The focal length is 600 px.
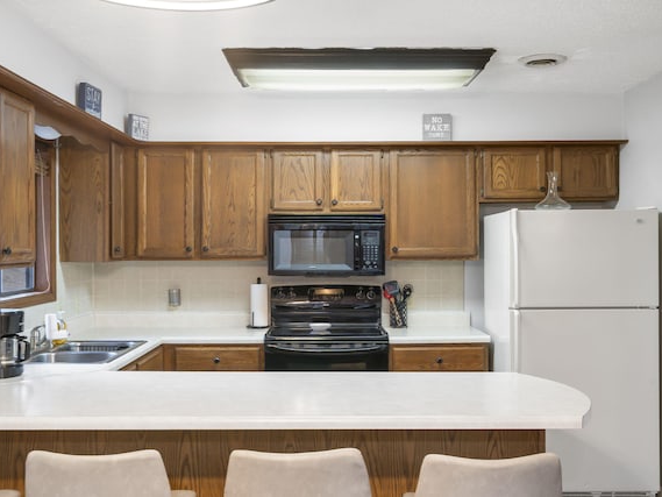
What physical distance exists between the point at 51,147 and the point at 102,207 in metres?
0.46

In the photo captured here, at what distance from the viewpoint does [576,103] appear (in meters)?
4.00

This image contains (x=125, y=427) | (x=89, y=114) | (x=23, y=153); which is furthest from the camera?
(x=89, y=114)

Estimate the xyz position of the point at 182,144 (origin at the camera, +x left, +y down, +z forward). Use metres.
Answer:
(0.94, -0.65, 3.80)

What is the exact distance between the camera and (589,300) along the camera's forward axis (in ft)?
10.7

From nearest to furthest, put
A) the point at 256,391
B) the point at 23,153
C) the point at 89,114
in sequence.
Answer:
the point at 256,391 < the point at 23,153 < the point at 89,114

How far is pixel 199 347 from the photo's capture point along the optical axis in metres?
3.62

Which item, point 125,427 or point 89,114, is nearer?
point 125,427

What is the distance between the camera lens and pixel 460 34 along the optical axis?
9.15 ft

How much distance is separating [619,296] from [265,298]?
2131 millimetres

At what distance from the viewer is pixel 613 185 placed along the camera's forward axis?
384 cm

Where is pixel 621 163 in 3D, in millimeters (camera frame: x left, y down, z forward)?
(-1855, -542, 3824)

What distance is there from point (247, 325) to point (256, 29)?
206 cm

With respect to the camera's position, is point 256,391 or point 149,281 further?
point 149,281

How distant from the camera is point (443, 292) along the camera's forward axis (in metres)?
4.14

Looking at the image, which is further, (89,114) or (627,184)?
(627,184)

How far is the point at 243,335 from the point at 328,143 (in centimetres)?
131

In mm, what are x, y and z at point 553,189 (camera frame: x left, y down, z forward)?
(-1340, -358, 3616)

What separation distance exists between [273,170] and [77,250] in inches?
50.9

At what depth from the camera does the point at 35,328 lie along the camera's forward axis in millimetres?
3056

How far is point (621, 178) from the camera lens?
3.82m

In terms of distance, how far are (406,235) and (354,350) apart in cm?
83

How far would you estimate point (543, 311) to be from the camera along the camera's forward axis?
3261 millimetres
